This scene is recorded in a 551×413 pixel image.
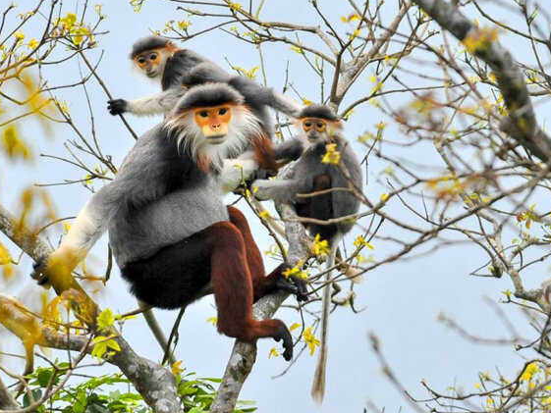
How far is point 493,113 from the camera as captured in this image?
5.07m

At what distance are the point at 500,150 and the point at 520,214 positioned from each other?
130 inches

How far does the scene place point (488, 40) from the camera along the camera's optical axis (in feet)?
16.3

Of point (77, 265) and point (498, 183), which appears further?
point (77, 265)

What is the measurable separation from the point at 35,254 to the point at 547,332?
2424 millimetres

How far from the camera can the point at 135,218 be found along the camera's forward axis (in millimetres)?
8481

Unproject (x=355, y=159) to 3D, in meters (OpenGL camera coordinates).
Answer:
(0.43, 0.26, -9.90)

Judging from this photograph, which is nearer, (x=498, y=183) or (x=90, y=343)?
(x=498, y=183)

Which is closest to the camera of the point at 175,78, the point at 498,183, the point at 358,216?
the point at 498,183

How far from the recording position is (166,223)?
27.8 ft

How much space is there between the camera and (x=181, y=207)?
8519 millimetres

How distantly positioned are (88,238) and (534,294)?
2.39 m

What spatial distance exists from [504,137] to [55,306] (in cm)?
218

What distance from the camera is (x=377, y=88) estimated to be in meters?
6.88

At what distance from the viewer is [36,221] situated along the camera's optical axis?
6330 mm

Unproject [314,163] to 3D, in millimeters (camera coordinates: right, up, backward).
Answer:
(213, 234, -9835)

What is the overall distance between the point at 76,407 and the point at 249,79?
11.9ft

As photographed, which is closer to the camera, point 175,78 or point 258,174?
point 258,174

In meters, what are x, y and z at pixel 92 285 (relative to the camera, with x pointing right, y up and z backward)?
(-0.71, -0.31, -7.04)

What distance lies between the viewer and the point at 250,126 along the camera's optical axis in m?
9.27

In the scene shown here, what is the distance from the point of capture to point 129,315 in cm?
782

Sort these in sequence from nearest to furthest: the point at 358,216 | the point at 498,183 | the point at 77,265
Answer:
the point at 498,183 < the point at 358,216 < the point at 77,265

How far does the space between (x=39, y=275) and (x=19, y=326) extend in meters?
0.24
